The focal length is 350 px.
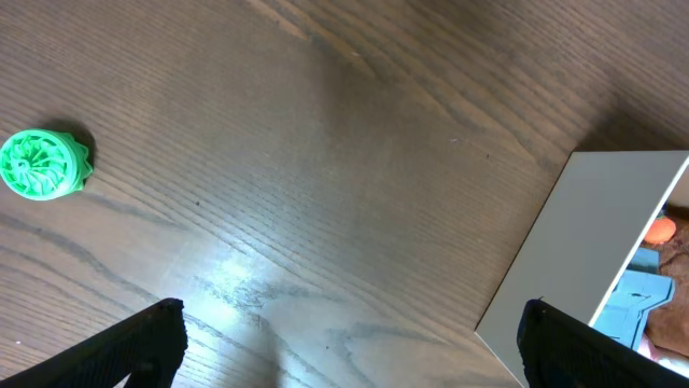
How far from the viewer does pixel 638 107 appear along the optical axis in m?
0.310

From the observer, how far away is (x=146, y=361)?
8.1 cm

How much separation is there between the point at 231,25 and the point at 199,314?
9.47 inches

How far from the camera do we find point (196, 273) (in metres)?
0.295

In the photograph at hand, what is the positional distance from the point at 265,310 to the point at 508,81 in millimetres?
288

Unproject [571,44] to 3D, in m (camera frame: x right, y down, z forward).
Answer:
(0.193, -0.129, 0.298)

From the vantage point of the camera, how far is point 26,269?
11.16 inches

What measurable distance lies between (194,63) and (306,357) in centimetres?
26.6

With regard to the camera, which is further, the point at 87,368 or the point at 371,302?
the point at 371,302

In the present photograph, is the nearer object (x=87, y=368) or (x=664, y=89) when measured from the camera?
(x=87, y=368)

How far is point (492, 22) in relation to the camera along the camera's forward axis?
29.1 cm

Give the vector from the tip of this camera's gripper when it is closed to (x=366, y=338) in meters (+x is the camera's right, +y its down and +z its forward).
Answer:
(0.019, 0.096, 0.219)

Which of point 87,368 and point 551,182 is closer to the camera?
point 87,368

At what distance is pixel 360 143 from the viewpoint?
11.57 inches

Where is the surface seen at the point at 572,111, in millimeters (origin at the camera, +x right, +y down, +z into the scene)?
(198, -73, 305)

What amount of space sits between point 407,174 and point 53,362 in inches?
10.40

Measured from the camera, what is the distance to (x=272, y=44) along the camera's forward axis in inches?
10.99

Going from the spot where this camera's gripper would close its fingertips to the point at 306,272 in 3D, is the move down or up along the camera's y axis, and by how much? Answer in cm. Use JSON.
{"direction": "down", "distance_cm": 3.3}

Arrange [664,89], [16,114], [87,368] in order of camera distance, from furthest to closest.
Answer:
[664,89], [16,114], [87,368]

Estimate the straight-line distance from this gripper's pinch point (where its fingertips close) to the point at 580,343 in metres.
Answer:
0.055

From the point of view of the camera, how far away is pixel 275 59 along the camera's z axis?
28.1cm

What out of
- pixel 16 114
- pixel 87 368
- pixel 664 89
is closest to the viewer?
pixel 87 368

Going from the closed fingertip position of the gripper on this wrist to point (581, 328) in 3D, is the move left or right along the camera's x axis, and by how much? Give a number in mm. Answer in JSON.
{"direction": "right", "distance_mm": 52}

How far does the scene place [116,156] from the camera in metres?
0.279

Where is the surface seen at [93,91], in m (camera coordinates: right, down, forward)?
(-0.200, -0.082, 0.272)

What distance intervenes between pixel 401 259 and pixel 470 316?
87 mm

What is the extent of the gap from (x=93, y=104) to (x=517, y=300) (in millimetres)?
377
